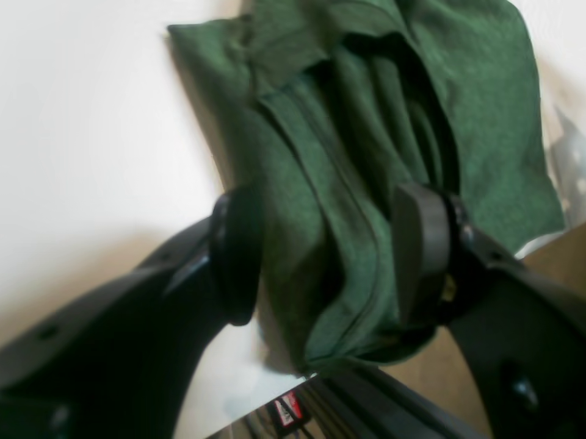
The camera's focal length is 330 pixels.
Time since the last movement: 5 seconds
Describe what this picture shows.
A crumpled dark green cloth lies on a white surface between two blurry black gripper fingers, with a dark object bearing a small red label partly visible below it and a brownish area at the lower right.
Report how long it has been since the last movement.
5 seconds
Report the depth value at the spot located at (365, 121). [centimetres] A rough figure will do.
16 cm
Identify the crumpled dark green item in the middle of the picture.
a piece of fabric
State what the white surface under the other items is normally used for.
putting things on
